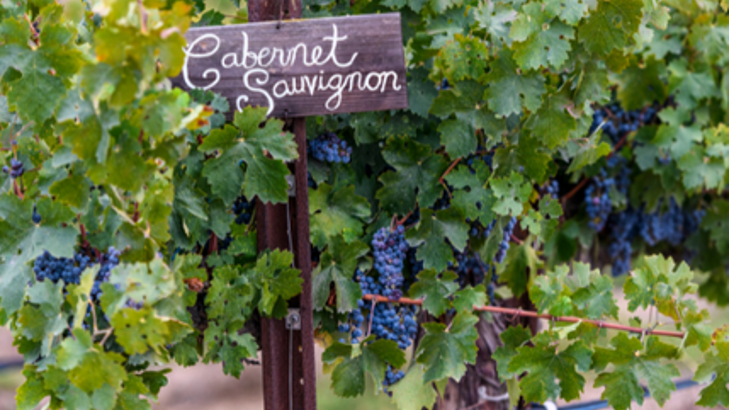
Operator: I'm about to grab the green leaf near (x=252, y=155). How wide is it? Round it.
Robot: 0.1 m
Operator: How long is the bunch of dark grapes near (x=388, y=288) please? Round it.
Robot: 0.2 m
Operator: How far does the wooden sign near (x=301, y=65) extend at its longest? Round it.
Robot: 0.3 m
